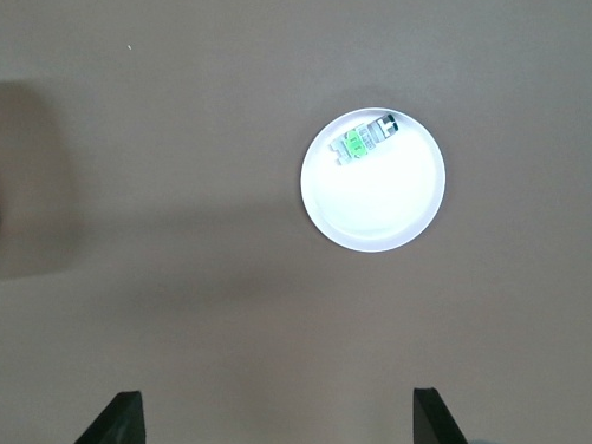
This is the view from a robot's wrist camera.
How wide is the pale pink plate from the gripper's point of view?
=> I'd say 184 millimeters.
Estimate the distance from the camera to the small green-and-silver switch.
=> Roughly 561 millimeters from the viewpoint.
